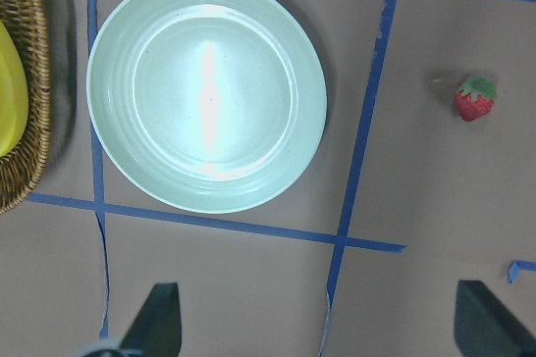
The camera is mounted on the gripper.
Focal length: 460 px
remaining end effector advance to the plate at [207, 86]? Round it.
roughly 24 centimeters

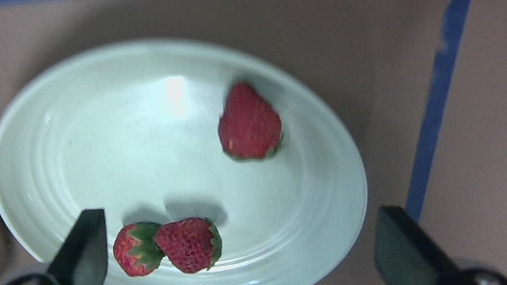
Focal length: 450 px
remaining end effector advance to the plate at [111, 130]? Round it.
roughly 7 centimeters

